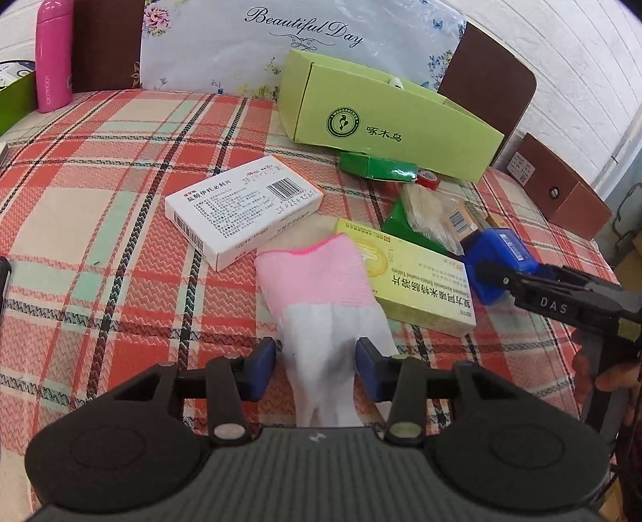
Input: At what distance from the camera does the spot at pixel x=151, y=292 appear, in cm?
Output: 16.3cm
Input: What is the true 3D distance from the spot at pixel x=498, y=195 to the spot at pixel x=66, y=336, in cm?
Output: 56.8cm
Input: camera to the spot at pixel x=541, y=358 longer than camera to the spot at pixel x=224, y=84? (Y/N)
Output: N
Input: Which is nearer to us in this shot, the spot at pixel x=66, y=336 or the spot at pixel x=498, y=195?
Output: the spot at pixel x=66, y=336
